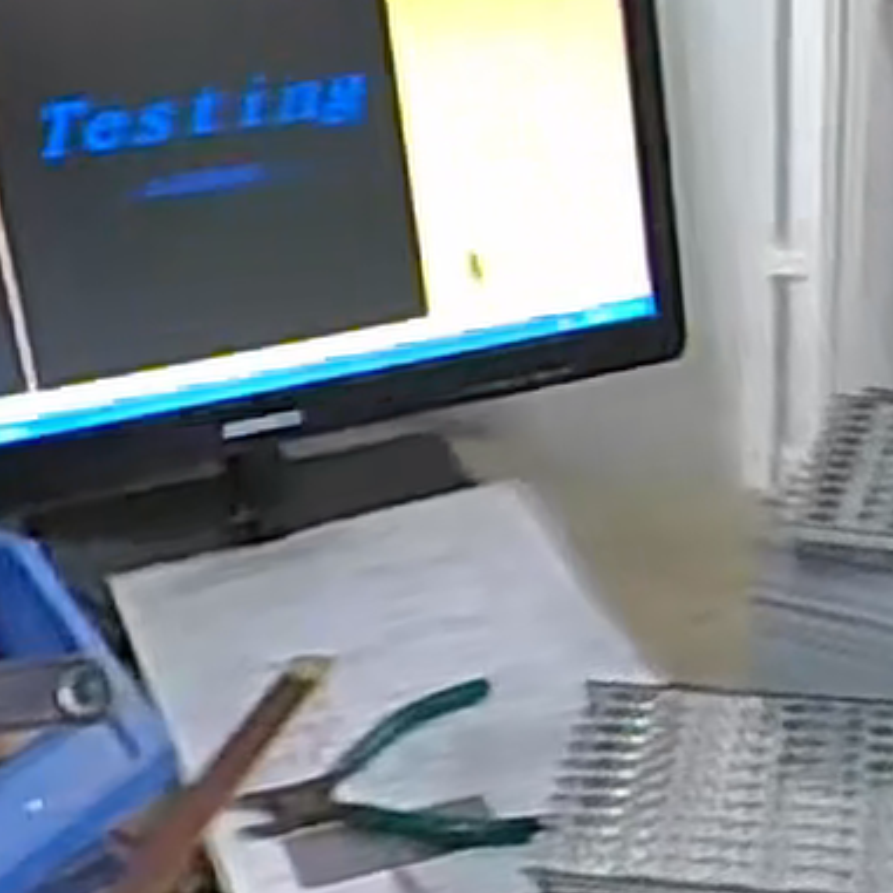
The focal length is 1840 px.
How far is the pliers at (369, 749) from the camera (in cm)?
76.0
